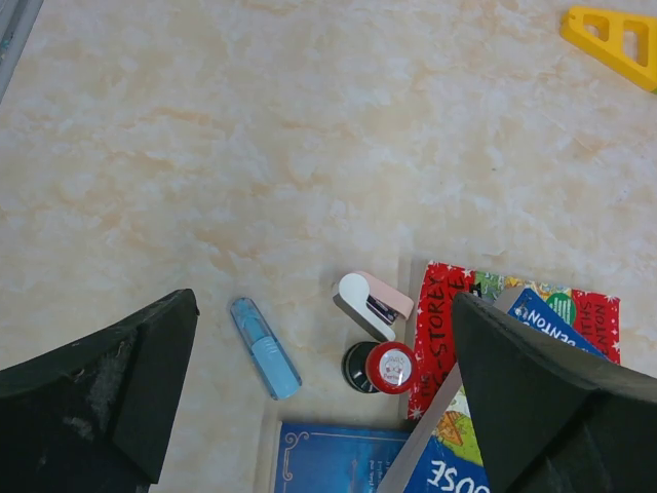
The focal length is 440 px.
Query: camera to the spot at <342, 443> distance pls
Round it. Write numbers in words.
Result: thirty-three centimetres
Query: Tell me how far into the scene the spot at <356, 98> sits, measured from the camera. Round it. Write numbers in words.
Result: forty-four centimetres
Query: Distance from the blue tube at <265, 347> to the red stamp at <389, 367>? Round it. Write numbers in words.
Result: ten centimetres
